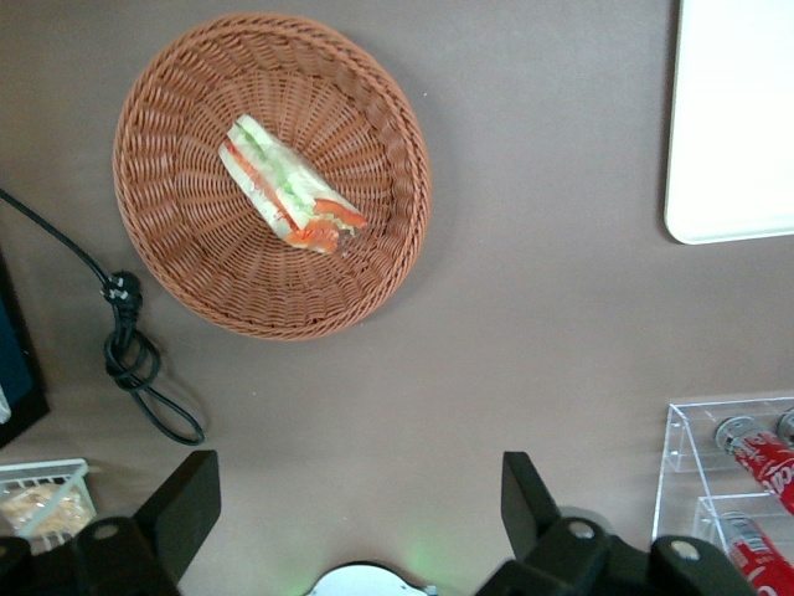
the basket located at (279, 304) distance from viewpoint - 51.3 centimetres
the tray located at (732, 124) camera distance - 46.7 centimetres
